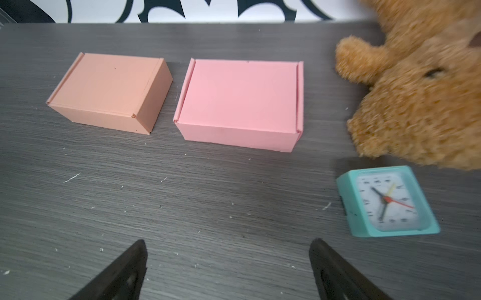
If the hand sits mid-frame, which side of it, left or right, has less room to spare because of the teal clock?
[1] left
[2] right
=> 2
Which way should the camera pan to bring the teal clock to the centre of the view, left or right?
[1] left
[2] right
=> 2
